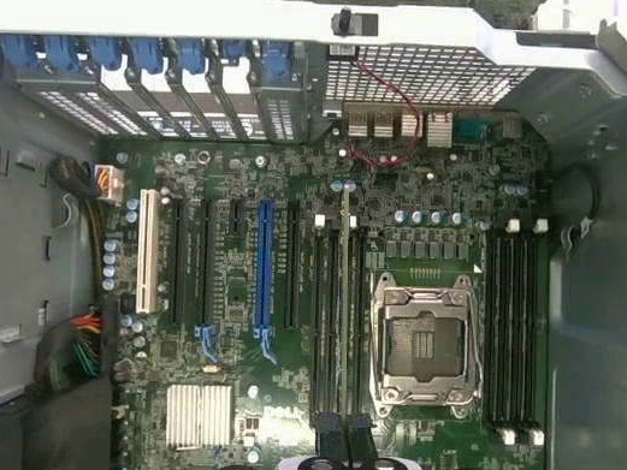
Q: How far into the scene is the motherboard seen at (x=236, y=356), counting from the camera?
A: Around 335 mm
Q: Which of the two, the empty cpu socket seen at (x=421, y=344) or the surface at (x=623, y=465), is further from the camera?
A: The empty cpu socket seen at (x=421, y=344)
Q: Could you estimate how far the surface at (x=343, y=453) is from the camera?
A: Around 110 mm
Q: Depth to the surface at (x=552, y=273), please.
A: Around 339 mm
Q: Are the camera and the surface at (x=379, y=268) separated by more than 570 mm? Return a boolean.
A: False
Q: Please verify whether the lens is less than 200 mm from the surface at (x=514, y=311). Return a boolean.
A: False
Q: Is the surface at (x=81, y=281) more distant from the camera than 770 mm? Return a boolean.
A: False
